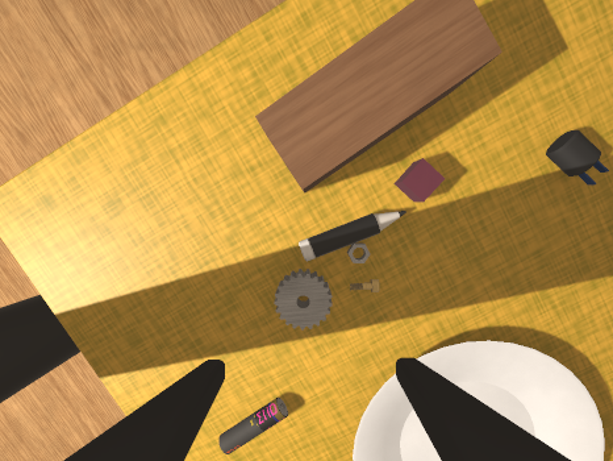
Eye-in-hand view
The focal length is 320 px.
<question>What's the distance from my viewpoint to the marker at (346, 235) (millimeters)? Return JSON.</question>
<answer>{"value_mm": 255}</answer>
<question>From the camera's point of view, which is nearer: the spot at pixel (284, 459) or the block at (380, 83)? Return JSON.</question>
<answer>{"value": "block at (380, 83)"}</answer>
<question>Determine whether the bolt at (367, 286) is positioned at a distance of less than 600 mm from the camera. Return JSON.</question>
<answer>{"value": true}</answer>
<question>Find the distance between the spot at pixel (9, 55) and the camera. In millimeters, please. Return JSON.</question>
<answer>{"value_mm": 895}</answer>
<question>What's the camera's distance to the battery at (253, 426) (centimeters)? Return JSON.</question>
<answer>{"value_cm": 26.8}</answer>
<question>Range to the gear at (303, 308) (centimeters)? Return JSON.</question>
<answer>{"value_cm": 25.8}</answer>
